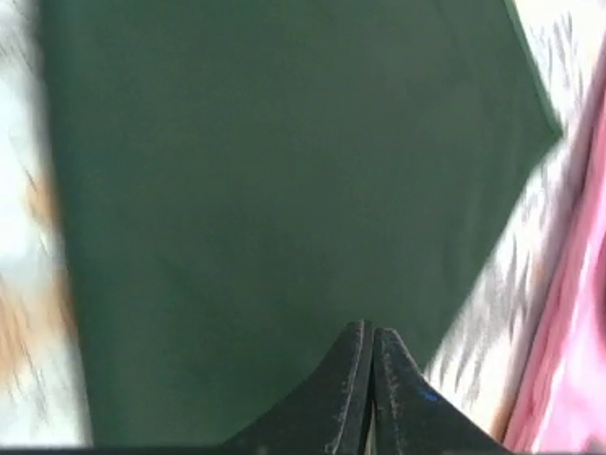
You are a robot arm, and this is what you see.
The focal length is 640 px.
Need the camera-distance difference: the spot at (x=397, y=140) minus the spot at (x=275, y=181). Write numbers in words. Forty-five millimetres.
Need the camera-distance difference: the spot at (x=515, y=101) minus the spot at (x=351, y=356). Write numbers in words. Two hundred seventy-two millimetres.
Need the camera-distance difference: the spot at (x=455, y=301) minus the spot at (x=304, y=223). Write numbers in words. Ninety millimetres.
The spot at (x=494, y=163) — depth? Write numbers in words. Three hundred eighty-five millimetres.
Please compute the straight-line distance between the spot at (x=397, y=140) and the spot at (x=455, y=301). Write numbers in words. One hundred sixteen millimetres.
